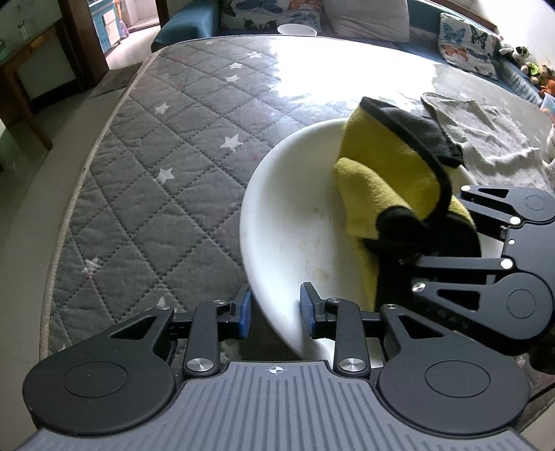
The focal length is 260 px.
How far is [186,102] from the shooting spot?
29.2 centimetres

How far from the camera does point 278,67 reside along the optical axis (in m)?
0.337

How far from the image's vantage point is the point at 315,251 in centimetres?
17.8

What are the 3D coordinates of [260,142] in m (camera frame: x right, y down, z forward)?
(-0.017, -0.086, 0.255)

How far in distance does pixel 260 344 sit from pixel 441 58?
6.329ft

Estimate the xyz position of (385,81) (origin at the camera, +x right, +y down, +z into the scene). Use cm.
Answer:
(17.1, -23.0, 33.6)

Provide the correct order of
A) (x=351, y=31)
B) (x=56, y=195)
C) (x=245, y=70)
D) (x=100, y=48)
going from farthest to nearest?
(x=100, y=48)
(x=351, y=31)
(x=56, y=195)
(x=245, y=70)

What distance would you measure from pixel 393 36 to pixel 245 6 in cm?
92.1

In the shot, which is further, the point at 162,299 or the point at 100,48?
the point at 100,48

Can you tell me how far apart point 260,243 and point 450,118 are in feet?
1.121

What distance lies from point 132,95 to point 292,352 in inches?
15.38

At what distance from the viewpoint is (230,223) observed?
210 mm

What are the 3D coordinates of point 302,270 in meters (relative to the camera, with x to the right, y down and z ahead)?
(0.017, 0.028, 0.167)

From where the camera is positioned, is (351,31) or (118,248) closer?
(118,248)

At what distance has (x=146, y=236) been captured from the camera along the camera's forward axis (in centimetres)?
20.2

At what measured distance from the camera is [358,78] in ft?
1.093

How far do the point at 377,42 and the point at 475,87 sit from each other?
115.1 cm

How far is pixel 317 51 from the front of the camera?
375mm

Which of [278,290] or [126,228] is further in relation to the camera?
[126,228]

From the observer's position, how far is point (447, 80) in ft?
1.238

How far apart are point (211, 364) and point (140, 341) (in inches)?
0.96

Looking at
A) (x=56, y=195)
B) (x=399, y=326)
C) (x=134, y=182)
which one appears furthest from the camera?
(x=56, y=195)

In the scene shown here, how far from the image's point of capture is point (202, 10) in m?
0.925
